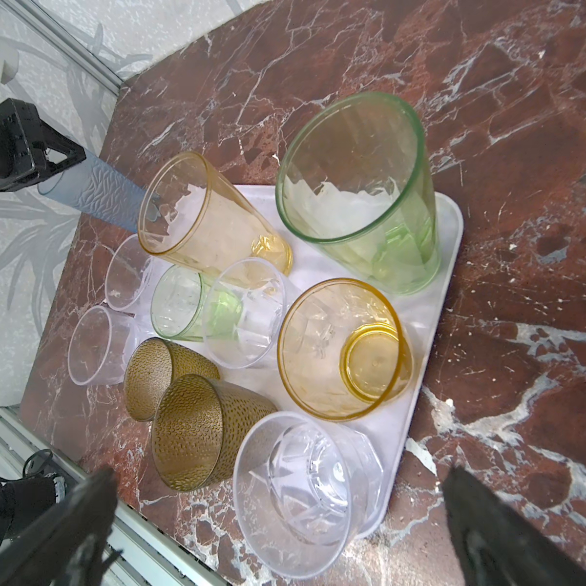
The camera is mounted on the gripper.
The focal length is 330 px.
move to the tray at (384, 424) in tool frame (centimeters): 8.4 to the right, 11.4 down, 13.0 forward
